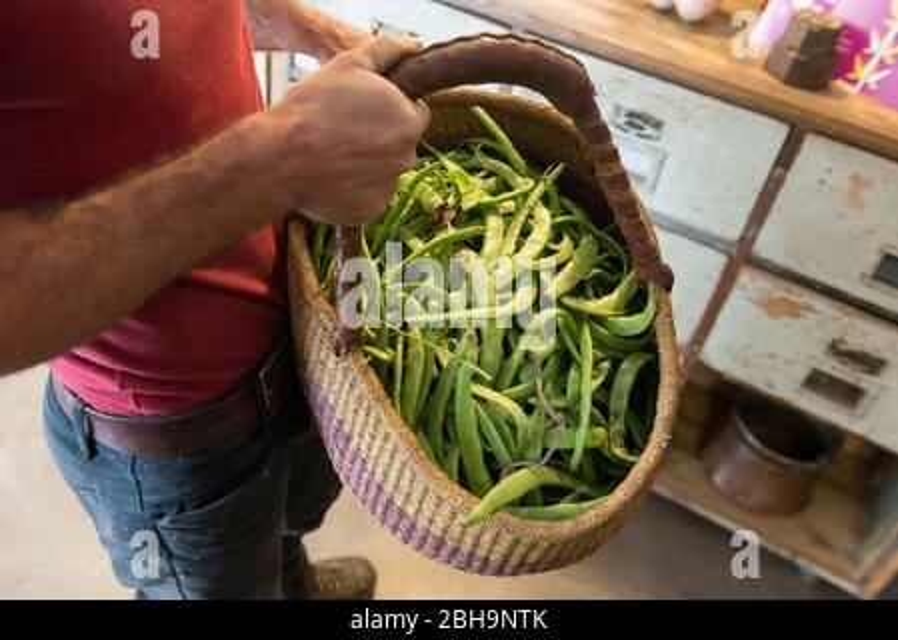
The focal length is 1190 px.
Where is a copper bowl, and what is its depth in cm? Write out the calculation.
Pixel: (769, 457)
Endpoints: (701, 455), (833, 457)
Span in pixels = √((833 - 701)² + (457 - 455)²) = 132 px
Physical span ≈ 21.5 cm
Distance = focal length × physical span / span in pixels = 1190 × 21.5 / 132 = 193.8 cm
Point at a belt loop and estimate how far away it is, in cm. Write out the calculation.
Pixel: (83, 429)
Endpoints: (77, 397), (87, 459)
Span in pixels = √((87 - 77)² + (459 - 397)²) = 63 px
Physical span ≈ 6.2 cm
Distance = focal length × physical span / span in pixels = 1190 × 6.2 / 63 = 117.1 cm
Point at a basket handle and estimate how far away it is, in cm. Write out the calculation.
Pixel: (561, 95)
Endpoints: (421, 51), (673, 275)
Span in pixels = √((673 - 421)² + (275 - 51)²) = 337 px
Physical span ≈ 28.5 cm
Distance = focal length × physical span / span in pixels = 1190 × 28.5 / 337 = 100.6 cm
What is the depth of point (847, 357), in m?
1.618
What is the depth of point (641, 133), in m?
1.564
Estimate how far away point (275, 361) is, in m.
1.204
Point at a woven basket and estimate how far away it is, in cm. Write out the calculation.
Pixel: (365, 397)
Endpoints: (441, 561), (533, 41)
Span in pixels = √((533 - 441)² + (561 - 41)²) = 528 px
Physical span ≈ 48.0 cm
Distance = focal length × physical span / span in pixels = 1190 × 48.0 / 528 = 108.2 cm
